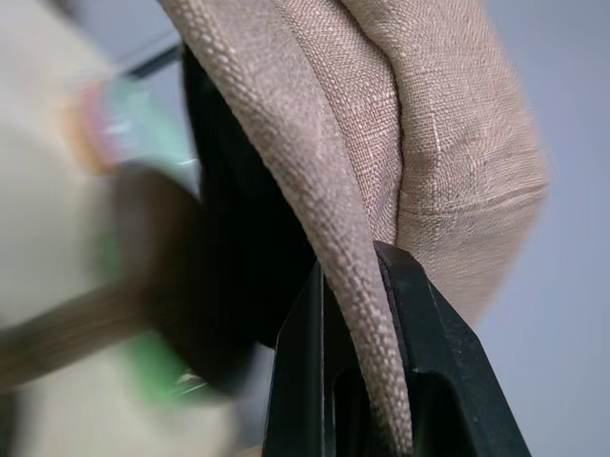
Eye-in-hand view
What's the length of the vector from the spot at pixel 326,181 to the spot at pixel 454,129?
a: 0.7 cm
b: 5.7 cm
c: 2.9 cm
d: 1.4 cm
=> b
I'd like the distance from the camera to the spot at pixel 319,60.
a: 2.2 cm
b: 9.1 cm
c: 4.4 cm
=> b
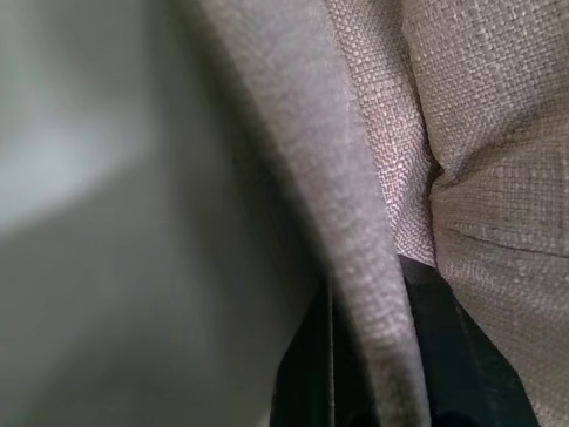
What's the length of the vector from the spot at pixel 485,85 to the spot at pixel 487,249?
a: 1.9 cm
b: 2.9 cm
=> b
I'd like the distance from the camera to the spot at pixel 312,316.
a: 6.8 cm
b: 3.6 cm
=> a
